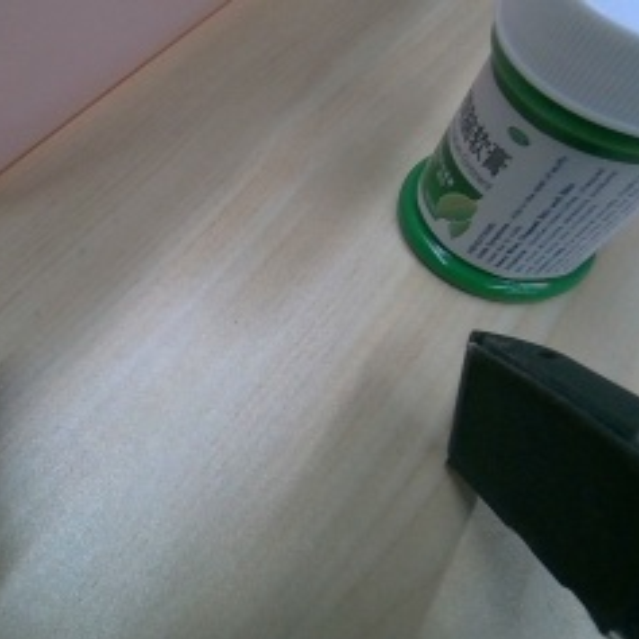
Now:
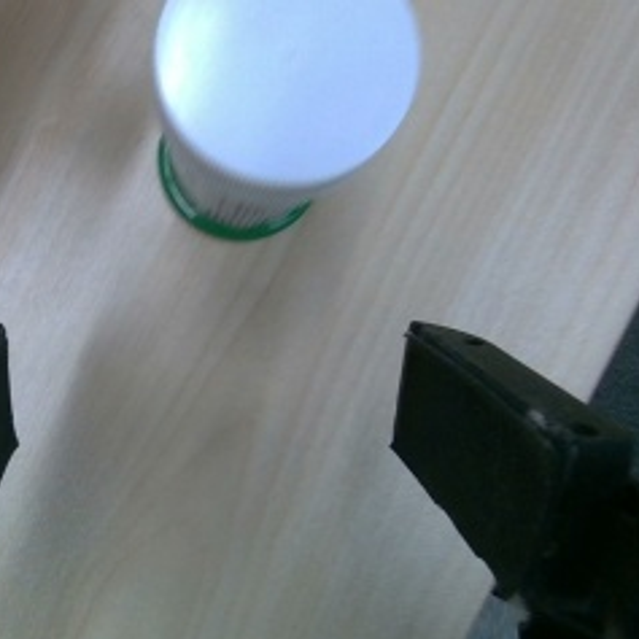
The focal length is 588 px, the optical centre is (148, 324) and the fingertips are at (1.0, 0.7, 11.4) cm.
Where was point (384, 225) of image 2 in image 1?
out of view
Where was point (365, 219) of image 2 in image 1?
out of view
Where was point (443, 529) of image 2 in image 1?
out of view
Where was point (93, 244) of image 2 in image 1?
[314, 270]
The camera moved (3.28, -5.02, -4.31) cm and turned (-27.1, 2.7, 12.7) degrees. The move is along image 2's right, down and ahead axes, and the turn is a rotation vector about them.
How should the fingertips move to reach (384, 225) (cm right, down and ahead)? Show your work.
Match in image 1: out of view, so can't triangulate
Estimated depth ≈ 14.3 cm
Right of the camera = (x - centre x) * depth / focal length = (384 - 148) * 14.3 / 588 = 5.7 cm
Down from the camera = (y - centre y) * depth / focal length = (225 - 324) * 14.3 / 588 = -2.4 cm
From the fingertips = (right, down, depth) - fingertips = (5.7, -2.4, 14.3) - (1.0, 0.7, 11.4) = (4.7, -3.1, 2.9) cm
Would closing now pinch that exact spot? no
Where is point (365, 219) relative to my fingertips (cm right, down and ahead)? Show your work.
Match in image 1: out of view, so can't triangulate
Estimated depth ≈ 14.3 cm
Right of the camera = (x - centre x) * depth / focal length = (365 - 148) * 14.3 / 588 = 5.3 cm
Down from the camera = (y - centre y) * depth / focal length = (219 - 324) * 14.3 / 588 = -2.6 cm
From the fingertips = (right, down, depth) - fingertips = (5.3, -2.6, 14.3) - (1.0, 0.7, 11.4) = (4.3, -3.3, 2.9) cm
Would closing now pinch that exact spot? no
